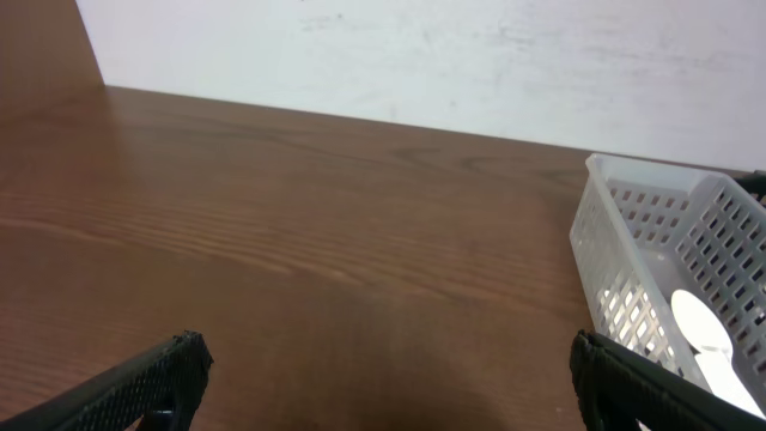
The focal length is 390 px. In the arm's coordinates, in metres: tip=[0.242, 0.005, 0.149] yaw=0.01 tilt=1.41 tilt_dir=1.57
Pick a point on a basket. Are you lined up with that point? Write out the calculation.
Basket: pixel (668, 232)
Where the gripper would land, going straight down: below the image
Gap right in the image ~ 0.297 m
Gap up in the image ~ 0.248 m
Image right, in the arm's axes = (cos(yaw), sin(yaw)) = (cos(0.01), sin(0.01)) = (1.000, 0.010)
Image up, in the arm's axes = (-sin(yaw), cos(yaw)) = (-0.010, 1.000)
Move = gap right * image right + gap up * image up = 0.297 * (1.000, 0.010) + 0.248 * (-0.010, 1.000) = (0.295, 0.251) m
New position = tip + move = (0.242, 0.005) + (0.295, 0.251) = (0.537, 0.256) m
Length of the move = sqrt(0.295**2 + 0.251**2) = 0.387 m
Lined up (within 0.02 m)? 0.387 >= 0.02, so no
